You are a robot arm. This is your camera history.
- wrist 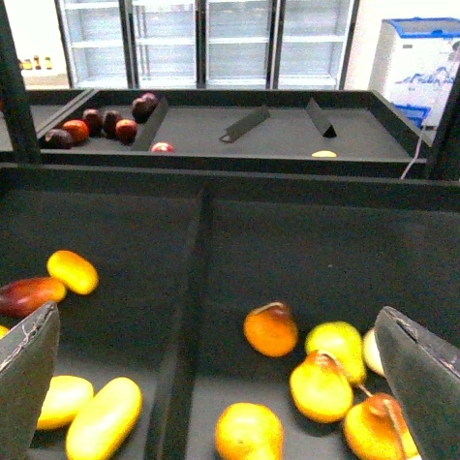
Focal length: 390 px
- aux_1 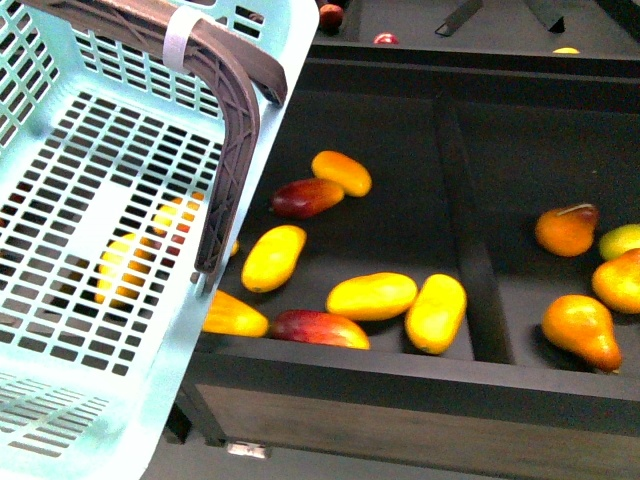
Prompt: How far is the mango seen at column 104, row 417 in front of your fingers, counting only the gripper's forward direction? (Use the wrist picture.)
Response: Roughly 20.7 cm.

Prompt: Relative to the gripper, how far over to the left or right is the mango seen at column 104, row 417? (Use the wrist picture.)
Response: Left 10.5 cm.

